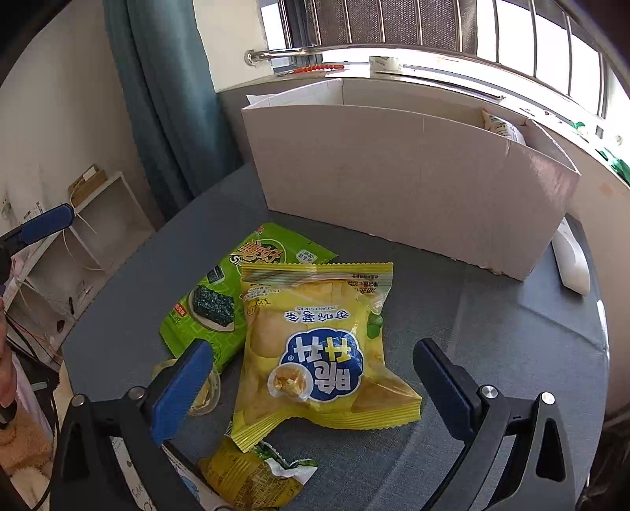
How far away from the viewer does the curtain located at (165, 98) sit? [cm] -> 39.7 centimeters.
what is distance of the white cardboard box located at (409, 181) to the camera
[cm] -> I'd say 16.1 centimeters.
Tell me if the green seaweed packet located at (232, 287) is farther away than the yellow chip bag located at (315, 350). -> Yep.
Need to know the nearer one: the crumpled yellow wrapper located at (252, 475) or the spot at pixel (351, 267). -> That would be the crumpled yellow wrapper located at (252, 475).
